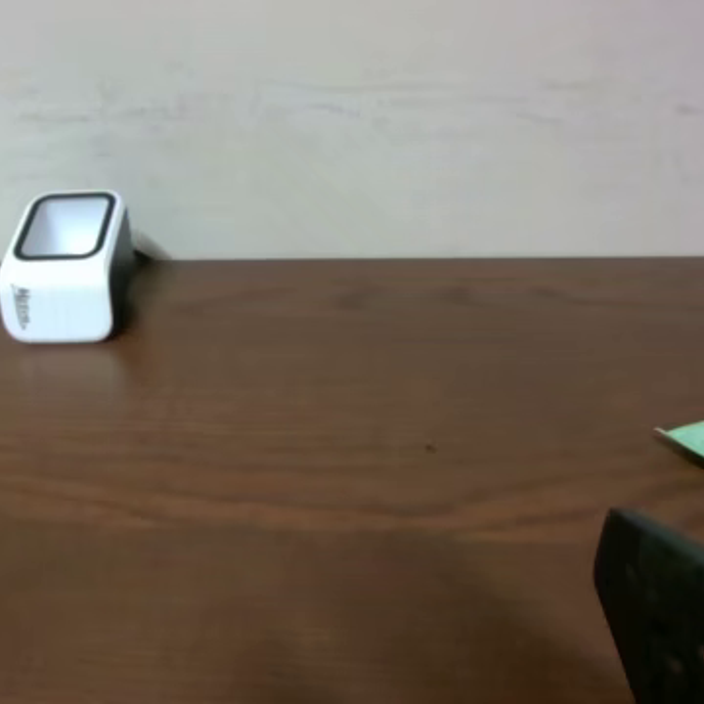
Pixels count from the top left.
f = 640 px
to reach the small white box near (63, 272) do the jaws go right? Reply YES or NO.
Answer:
NO.
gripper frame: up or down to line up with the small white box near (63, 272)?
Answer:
Down.
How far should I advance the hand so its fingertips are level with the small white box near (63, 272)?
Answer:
384 mm.
